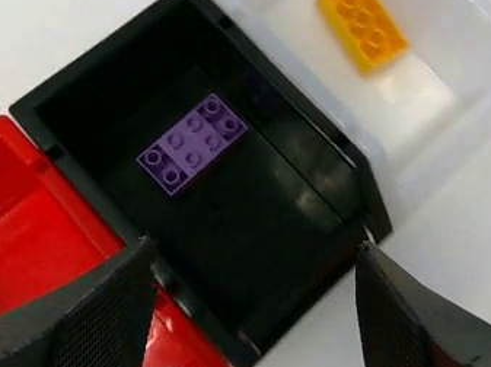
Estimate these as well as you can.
Prompt: Which way, left or right in the image, would the purple brick at x=193, y=143 be shoved if the yellow brick at x=357, y=18 were pushed straight into it?
Response: Left

Prompt: In the camera's view, which way would the purple brick at x=193, y=143 need to slide to line up with the yellow brick at x=357, y=18: left or right?
Response: Right

